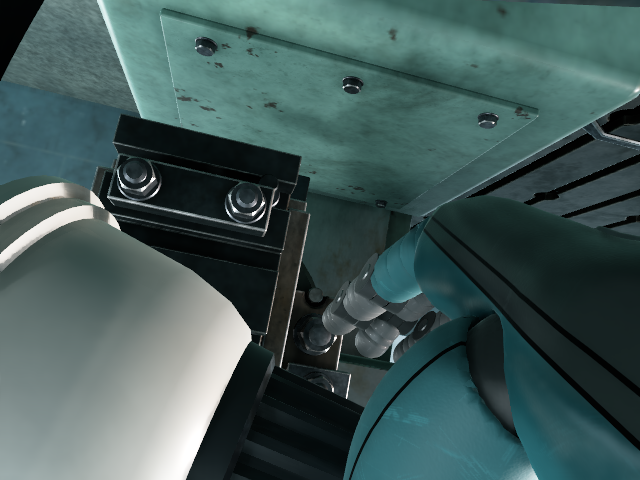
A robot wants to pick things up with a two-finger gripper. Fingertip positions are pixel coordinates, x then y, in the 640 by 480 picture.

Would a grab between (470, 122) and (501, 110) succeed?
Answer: Yes

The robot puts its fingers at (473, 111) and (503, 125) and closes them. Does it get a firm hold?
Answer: Yes

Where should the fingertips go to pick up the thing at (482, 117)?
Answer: [[469, 117], [506, 119]]

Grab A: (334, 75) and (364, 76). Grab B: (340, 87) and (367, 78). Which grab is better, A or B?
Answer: B

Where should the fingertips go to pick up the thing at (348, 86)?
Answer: [[333, 79], [370, 85]]

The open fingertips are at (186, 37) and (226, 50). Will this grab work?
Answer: Yes

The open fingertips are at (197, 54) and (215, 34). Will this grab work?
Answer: Yes

